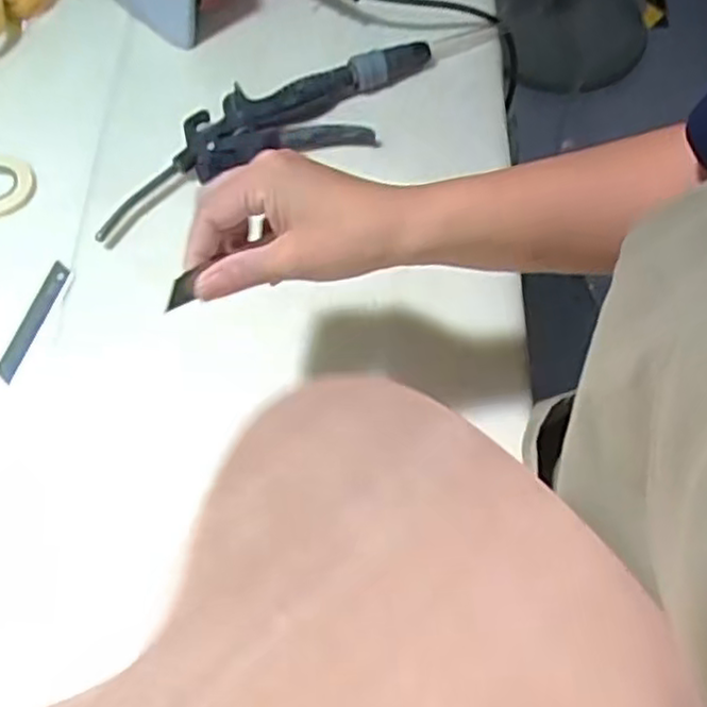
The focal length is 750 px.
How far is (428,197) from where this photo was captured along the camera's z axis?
372mm

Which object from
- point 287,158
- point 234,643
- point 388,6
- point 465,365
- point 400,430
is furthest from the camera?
point 388,6

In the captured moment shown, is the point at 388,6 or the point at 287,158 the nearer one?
the point at 287,158

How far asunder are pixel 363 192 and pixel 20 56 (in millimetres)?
446

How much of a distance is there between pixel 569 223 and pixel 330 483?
0.624ft

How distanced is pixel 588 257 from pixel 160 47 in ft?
1.488

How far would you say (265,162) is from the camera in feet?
1.164

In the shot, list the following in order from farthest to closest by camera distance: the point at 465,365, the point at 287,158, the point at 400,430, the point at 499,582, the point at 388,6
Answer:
1. the point at 388,6
2. the point at 465,365
3. the point at 287,158
4. the point at 400,430
5. the point at 499,582

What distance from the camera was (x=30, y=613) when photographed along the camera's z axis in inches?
18.34

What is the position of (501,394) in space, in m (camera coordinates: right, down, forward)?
(0.100, 0.028, 0.507)

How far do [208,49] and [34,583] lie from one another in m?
0.445

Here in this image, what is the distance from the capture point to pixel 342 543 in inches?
9.89

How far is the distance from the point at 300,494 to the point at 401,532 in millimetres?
38

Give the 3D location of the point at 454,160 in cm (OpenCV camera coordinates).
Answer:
(8.6, -16.4, 63.7)

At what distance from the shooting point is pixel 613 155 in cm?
37.9

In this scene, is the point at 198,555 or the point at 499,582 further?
the point at 499,582

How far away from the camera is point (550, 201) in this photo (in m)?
0.369

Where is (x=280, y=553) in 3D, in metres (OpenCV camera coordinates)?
(-0.023, 0.064, 0.239)

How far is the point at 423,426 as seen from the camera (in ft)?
0.977

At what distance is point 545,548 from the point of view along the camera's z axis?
27.8 cm

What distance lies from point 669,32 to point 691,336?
62.75 inches

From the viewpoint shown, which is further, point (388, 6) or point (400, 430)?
point (388, 6)

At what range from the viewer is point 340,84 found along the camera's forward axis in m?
0.603
